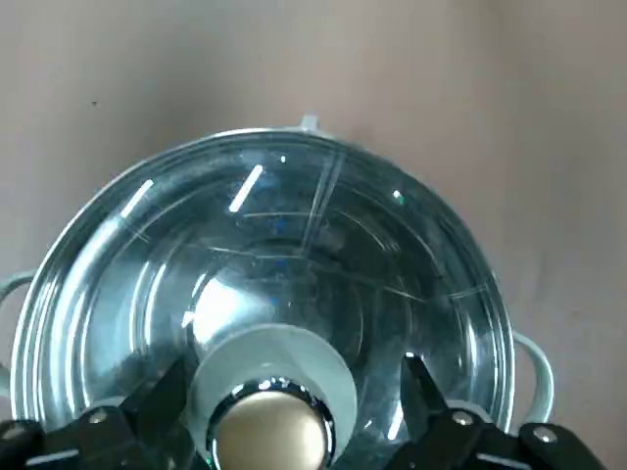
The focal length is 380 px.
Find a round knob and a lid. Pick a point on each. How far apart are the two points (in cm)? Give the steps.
Round knob: at (270, 430), depth ≈ 12.4 cm
Lid: at (238, 230), depth ≈ 21.3 cm
Offset in the image plane ≈ 7.3 cm
Depth offset = 21.3 - 12.4 = 8.9 cm
Straight-line distance = sqrt(offset in the image plane^2 + depth offset^2) = sqrt(7.3^2 + 8.9^2) = 11.5 cm
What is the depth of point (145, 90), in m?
0.310
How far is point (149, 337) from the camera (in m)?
0.210
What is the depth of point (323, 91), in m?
0.318
